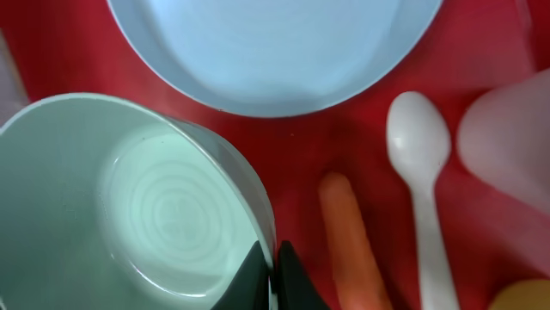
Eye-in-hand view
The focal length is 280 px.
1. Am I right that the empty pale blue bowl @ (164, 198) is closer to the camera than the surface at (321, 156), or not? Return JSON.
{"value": true}
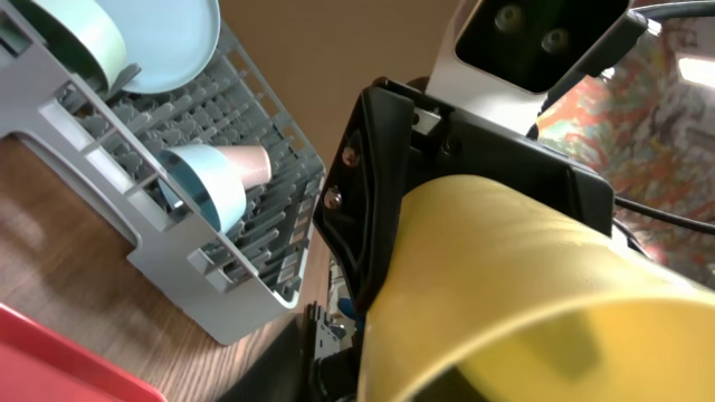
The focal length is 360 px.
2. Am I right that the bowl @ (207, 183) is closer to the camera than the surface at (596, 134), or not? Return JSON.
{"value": true}
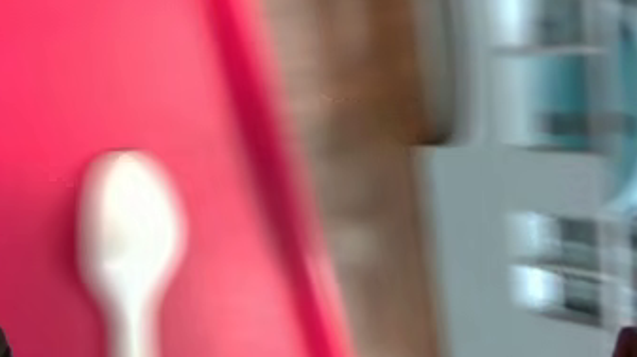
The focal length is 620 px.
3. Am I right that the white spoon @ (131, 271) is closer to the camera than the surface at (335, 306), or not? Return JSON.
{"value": true}
